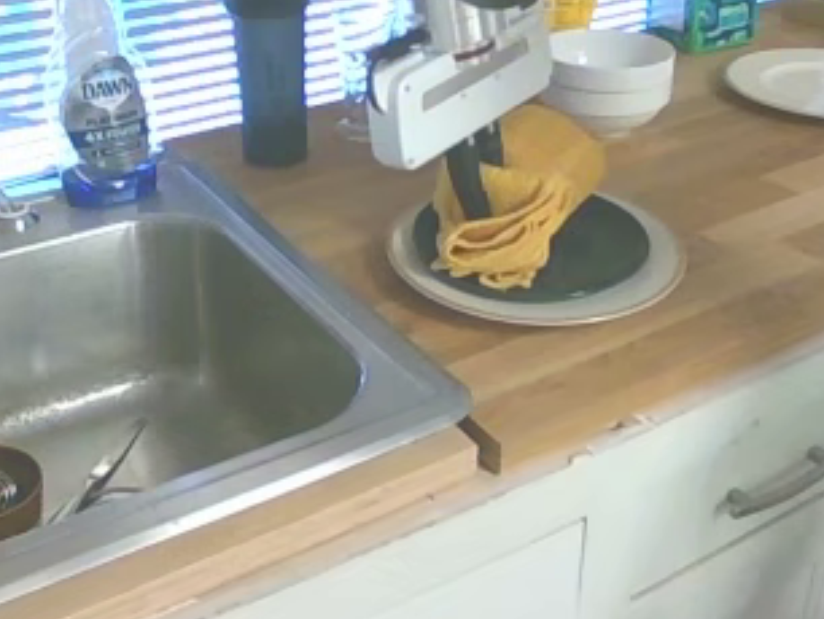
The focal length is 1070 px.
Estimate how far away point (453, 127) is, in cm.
84.0
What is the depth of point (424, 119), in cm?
81.4
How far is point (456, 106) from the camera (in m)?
0.84
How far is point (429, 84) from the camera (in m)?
0.81
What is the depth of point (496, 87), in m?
0.87
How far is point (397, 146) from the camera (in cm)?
80.1
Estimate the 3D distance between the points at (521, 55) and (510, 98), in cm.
3.7
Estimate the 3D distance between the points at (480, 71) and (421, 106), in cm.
7.5
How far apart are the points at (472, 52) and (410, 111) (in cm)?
7.6
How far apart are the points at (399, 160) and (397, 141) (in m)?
0.01
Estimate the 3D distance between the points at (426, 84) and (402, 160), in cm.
6.0
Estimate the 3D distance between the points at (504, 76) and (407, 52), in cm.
10.7
